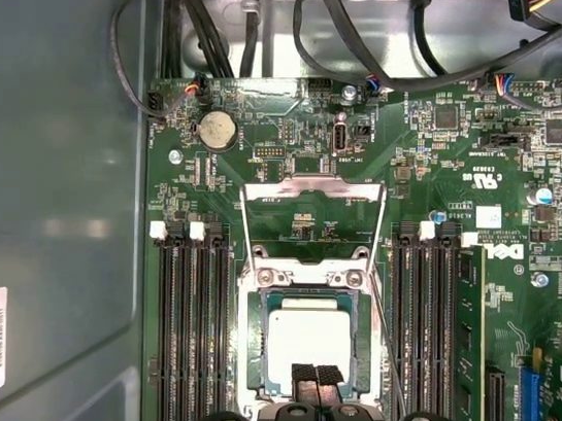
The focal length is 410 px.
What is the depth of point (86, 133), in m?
0.168
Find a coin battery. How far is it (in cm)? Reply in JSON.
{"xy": [217, 130], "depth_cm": 21.8}
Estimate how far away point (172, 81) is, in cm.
22.7
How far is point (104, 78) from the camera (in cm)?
18.2
